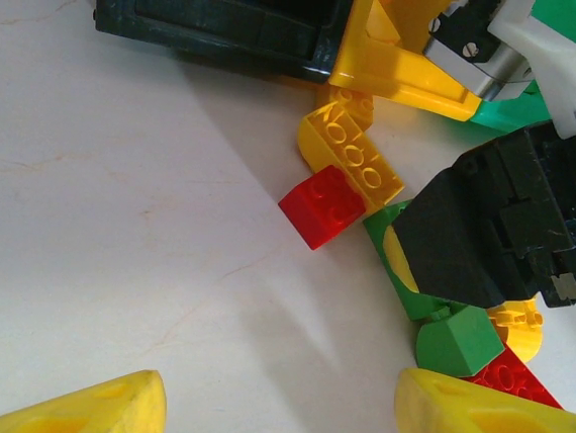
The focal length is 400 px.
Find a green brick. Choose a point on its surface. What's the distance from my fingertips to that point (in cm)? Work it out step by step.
Where the fingertips would meet: pixel (279, 390), depth ≈ 9.4 cm
Green brick: pixel (458, 344), depth ≈ 19.3 cm
Forward = object depth - fingertip depth = 19.3 - 9.4 = 9.9 cm
Right of the fingertips ≈ 8.9 cm
Down from the fingertips ≈ 1.5 cm
Distance = √(forward² + right² + down²) = √(9.9² + 8.9² + 1.5²) = 13.4 cm
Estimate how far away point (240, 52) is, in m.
0.20
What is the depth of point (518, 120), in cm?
29.6
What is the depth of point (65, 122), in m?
0.17
